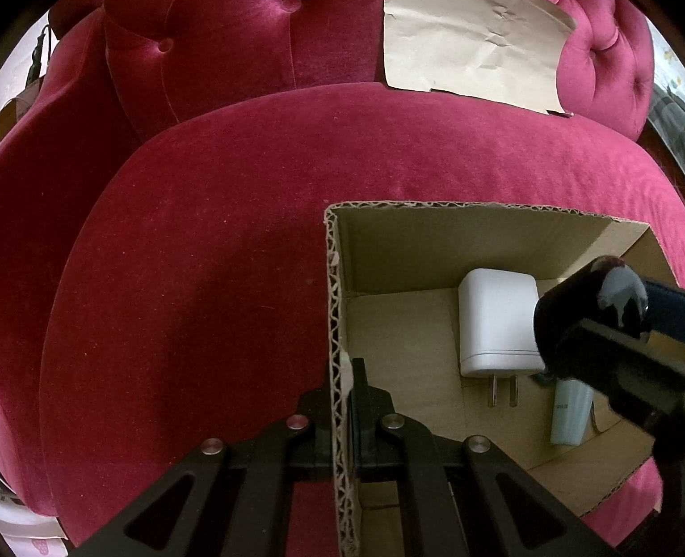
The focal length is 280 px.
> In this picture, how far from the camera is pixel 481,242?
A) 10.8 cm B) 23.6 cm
A)
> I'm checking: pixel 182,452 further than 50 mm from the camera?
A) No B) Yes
B)
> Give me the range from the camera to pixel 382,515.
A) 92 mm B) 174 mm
A)
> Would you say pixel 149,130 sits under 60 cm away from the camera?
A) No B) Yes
B)
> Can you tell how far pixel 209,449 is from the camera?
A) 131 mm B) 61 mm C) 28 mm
B)
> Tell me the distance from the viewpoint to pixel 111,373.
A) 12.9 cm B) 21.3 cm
A)
